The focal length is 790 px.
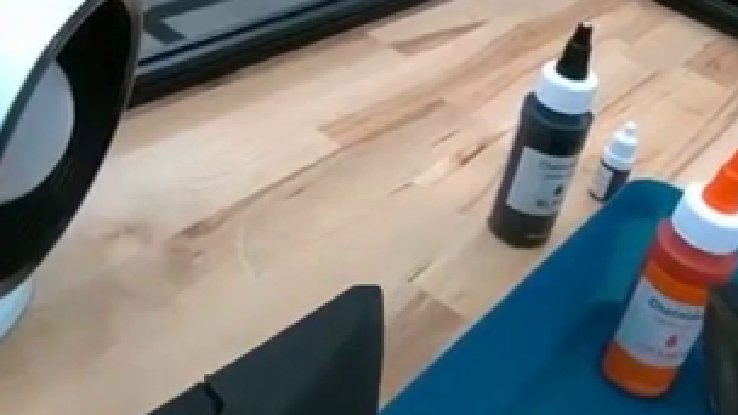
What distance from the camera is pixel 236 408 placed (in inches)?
2.85

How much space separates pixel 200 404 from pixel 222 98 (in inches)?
16.23

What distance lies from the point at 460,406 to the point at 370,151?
7.80 inches

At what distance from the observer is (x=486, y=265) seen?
1.277 feet

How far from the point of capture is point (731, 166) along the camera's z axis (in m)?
0.27

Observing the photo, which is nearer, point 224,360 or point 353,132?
point 224,360

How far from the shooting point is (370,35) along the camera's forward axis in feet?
1.85

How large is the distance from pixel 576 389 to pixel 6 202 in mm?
229

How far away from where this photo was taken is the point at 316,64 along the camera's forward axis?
0.52m

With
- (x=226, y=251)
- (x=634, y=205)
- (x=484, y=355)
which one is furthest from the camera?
(x=226, y=251)

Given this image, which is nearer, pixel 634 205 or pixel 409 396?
pixel 409 396

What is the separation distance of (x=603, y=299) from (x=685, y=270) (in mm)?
91

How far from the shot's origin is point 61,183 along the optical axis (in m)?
0.30

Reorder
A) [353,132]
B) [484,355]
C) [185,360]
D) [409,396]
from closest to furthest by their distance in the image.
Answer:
[409,396], [484,355], [185,360], [353,132]

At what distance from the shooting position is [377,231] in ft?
1.31

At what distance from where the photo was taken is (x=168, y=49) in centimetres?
46.9

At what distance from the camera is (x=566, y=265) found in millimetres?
316

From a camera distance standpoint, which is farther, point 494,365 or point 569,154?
point 569,154

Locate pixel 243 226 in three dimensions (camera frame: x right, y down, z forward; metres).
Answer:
(-0.058, 0.009, 0.388)

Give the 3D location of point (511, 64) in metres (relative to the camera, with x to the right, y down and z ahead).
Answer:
(0.104, -0.104, 0.563)

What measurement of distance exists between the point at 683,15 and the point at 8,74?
625 mm

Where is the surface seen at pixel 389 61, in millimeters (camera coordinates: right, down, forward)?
(15, -99, 538)

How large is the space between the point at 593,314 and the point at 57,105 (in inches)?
9.66
